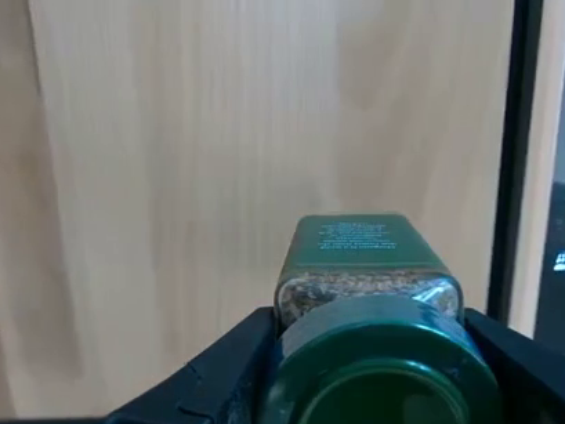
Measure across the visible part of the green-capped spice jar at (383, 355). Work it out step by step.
Real size ~ 3.2 cm
Edge pixels: (281, 355), (481, 355)
Apparent size = 481 - 281 = 200 px
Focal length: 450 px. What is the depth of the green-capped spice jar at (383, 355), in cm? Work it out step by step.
Depth = focal length * real size / apparent size = 450 * 3.2 / 200 = 7.2 cm
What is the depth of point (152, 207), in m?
0.198
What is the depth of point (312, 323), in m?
0.078
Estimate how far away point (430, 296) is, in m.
0.092
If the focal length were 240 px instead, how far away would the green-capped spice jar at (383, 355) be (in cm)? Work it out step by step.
Depth = focal length * real size / apparent size = 240 * 3.2 / 200 = 3.8 cm
